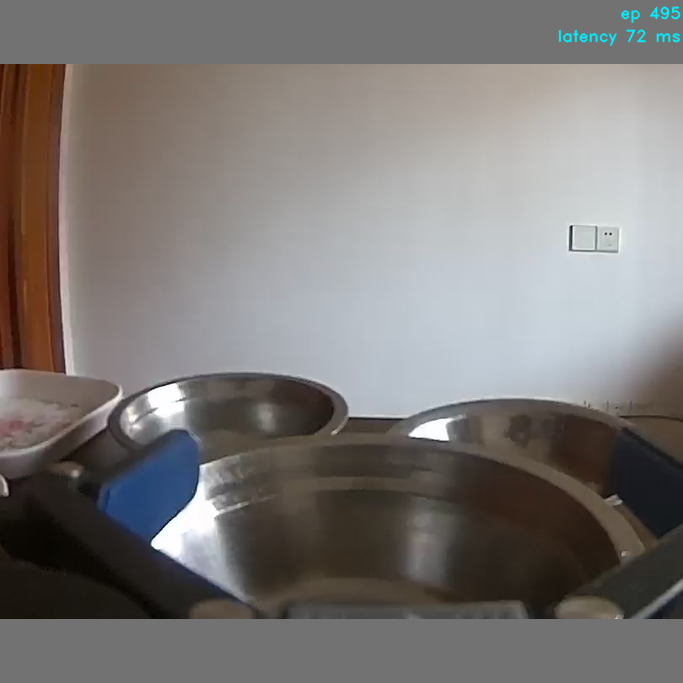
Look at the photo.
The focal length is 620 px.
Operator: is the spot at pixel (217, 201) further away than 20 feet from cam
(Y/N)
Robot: N
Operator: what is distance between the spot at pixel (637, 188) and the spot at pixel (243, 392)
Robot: 6 feet
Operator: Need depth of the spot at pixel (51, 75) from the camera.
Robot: 6 feet
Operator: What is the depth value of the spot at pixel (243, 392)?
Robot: 1 foot
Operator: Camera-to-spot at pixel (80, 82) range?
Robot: 7 feet
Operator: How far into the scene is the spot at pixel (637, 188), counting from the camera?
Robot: 6 feet
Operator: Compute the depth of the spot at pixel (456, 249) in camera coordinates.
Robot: 6 feet
